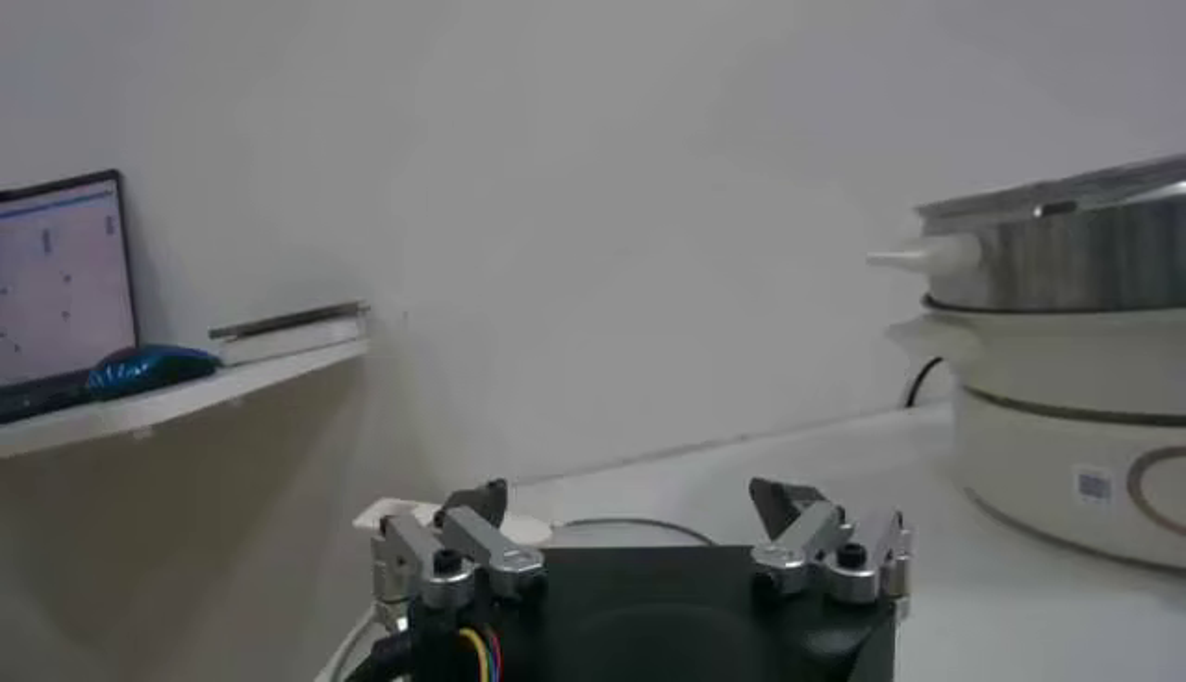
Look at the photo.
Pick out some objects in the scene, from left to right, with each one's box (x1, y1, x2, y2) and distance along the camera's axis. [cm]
- laptop: [0, 170, 137, 423], 66.8 cm
- white wall shelf: [0, 339, 369, 460], 37.1 cm
- blue computer mouse: [87, 345, 221, 400], 46.9 cm
- book: [209, 300, 369, 341], 65.3 cm
- book: [219, 315, 365, 367], 62.3 cm
- white plastic object: [867, 234, 982, 276], 38.4 cm
- white electric cooker: [869, 156, 1186, 567], 33.5 cm
- white plastic object: [954, 391, 1186, 567], 35.4 cm

